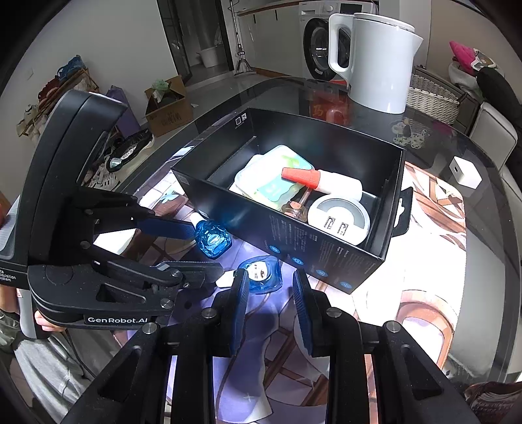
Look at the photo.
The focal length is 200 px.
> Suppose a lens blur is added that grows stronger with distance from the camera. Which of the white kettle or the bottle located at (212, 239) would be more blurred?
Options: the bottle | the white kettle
the white kettle
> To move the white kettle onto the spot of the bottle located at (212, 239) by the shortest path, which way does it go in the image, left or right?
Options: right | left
left
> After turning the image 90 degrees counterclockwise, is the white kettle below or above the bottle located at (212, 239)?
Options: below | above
above
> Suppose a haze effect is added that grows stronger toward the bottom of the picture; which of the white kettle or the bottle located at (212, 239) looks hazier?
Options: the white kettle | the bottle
the bottle
